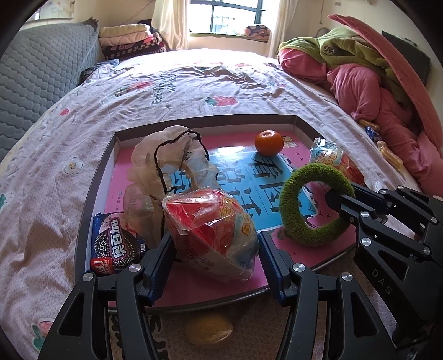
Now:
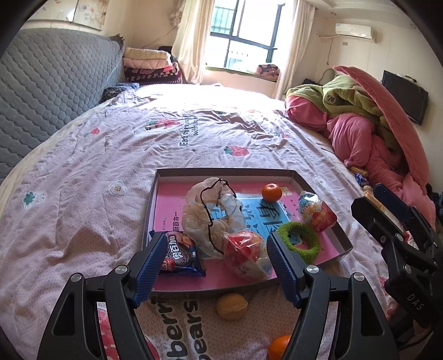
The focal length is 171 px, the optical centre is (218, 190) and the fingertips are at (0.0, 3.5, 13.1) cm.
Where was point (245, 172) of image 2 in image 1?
[232, 119]
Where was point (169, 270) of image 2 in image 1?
[108, 273]
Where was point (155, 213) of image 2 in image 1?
[109, 188]
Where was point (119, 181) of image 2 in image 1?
[74, 157]
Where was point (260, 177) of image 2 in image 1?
[253, 125]
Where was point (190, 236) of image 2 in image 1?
[138, 218]
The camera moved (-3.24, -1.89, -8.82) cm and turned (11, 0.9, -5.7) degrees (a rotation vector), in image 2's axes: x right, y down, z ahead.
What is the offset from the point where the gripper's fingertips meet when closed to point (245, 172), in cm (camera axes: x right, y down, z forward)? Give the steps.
Match in image 1: (232, 119)
Lens distortion: too large to triangulate
Estimated depth ≈ 34.9 cm
Right of the camera = (x - centre x) * depth / focal length = (245 - 218) * 34.9 / 171 = 5.5 cm
Down from the camera = (y - centre y) * depth / focal length = (172 - 190) * 34.9 / 171 = -3.7 cm
From the fingertips = (right, down, depth) - fingertips = (5.5, -3.7, 34.9) - (0.0, 3.5, 13.1) = (5.5, -7.2, 21.8) cm
Between the fingers? no
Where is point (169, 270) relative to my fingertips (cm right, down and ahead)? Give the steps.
Match in image 1: (108, 273)
Lens distortion: too large to triangulate
Estimated depth ≈ 16.9 cm
Right of the camera ≈ -5.4 cm
Down from the camera ≈ 8.8 cm
From the fingertips = (right, down, depth) - fingertips = (-5.4, 8.8, 16.9) - (0.0, 3.5, 13.1) = (-5.4, 5.3, 3.8) cm
Between the fingers? no
